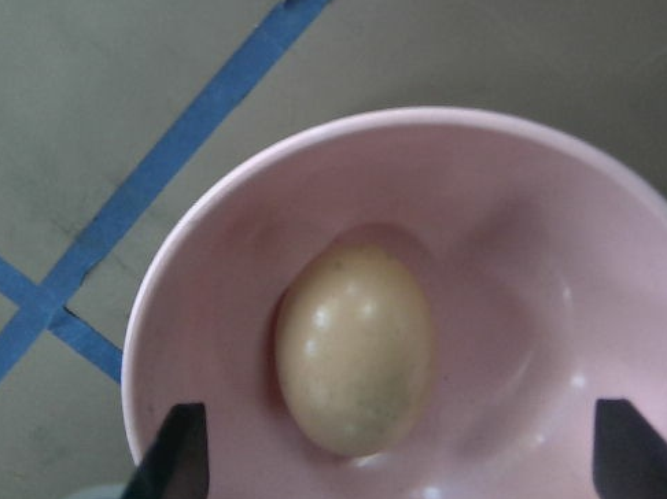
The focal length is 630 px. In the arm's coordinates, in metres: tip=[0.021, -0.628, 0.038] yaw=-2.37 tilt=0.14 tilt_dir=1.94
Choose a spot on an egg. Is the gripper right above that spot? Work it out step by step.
Egg: at (353, 324)
Where the gripper would land: (395, 407)
Gap right in the picture: about -0.011 m
Gap up in the picture: about 0.022 m
Picture right, in the arm's axes = (cos(yaw), sin(yaw)) = (cos(-2.37), sin(-2.37)) = (-0.717, -0.697)
Picture up, in the arm's axes = (-sin(yaw), cos(yaw)) = (0.697, -0.717)
Move = gap right * picture right + gap up * picture up = -0.011 * (-0.717, -0.697) + 0.022 * (0.697, -0.717) = (0.023, -0.008) m
Goal = tip + move = (0.021, -0.628) + (0.023, -0.008) = (0.044, -0.636) m
Length of the move = sqrt(0.023^2 + (-0.008)^2) = 0.024 m
Lined up (within 0.02 m)? 0.024 >= 0.02, so no
